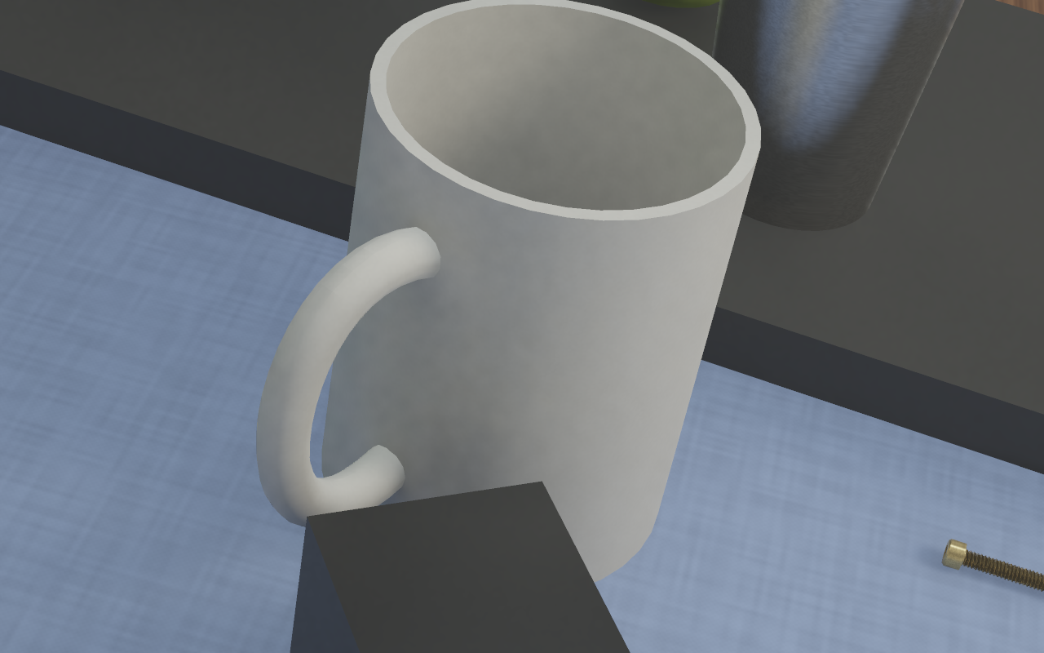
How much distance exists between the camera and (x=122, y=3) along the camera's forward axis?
1.769 feet

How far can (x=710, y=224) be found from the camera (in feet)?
1.218

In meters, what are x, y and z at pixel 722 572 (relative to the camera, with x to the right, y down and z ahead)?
(0.043, 0.053, 0.433)

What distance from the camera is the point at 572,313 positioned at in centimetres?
37.0

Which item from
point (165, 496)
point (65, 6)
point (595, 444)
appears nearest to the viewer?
point (595, 444)

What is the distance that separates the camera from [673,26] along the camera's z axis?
576 millimetres

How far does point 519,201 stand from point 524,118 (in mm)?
75

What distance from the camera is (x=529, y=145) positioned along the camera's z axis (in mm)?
433

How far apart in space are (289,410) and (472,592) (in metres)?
0.046

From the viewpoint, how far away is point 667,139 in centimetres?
41.9

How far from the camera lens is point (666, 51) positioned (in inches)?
16.13

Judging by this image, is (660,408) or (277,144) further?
(277,144)

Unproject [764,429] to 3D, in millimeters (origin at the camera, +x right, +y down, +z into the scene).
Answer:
(57, 24, 472)

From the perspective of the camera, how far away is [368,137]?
380 mm

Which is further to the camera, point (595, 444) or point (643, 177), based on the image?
point (643, 177)

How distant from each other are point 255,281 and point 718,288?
0.448 ft

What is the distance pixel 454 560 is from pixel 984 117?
27.2 cm
